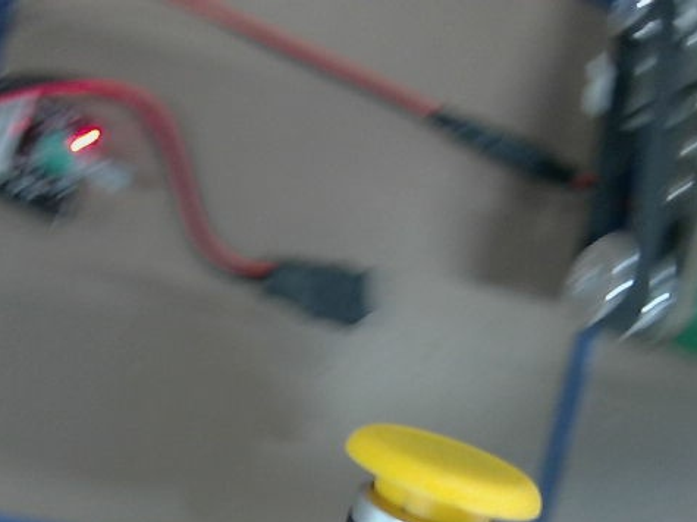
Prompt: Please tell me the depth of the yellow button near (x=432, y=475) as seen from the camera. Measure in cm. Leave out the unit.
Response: 13.1

